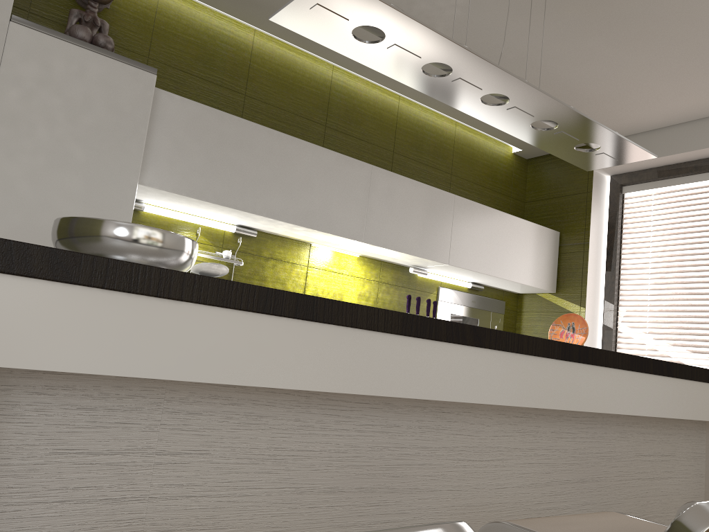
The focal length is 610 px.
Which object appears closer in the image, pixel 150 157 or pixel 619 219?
pixel 150 157

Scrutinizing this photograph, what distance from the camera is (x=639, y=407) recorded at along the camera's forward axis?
2038 millimetres

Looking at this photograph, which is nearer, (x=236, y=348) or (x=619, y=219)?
(x=236, y=348)

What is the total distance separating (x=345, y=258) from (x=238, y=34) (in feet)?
4.44

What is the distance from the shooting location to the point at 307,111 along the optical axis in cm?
349

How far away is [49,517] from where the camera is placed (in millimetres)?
1153

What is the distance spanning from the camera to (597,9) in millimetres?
2728

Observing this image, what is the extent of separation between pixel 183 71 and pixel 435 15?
49.7 inches

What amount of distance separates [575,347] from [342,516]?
2.76 ft

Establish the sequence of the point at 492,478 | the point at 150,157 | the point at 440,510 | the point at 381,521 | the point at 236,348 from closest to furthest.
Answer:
1. the point at 236,348
2. the point at 381,521
3. the point at 440,510
4. the point at 492,478
5. the point at 150,157

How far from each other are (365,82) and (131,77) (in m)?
1.68

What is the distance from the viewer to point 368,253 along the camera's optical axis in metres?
3.56

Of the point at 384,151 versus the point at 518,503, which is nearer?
the point at 518,503

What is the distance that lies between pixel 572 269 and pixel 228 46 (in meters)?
2.64

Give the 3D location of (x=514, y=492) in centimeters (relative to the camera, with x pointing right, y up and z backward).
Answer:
(51, -72, -195)

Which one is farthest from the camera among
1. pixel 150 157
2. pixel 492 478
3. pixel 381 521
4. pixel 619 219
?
pixel 619 219

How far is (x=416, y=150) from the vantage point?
3.98 meters

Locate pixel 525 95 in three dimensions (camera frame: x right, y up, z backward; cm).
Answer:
(60, 59, -214)

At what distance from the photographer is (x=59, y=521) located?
1162 mm

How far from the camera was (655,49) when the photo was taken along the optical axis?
2.99 meters

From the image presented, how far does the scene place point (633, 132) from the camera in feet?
13.1

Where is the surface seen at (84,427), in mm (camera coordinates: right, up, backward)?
(-526, -315, -1198)

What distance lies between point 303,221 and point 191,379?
77.5 inches
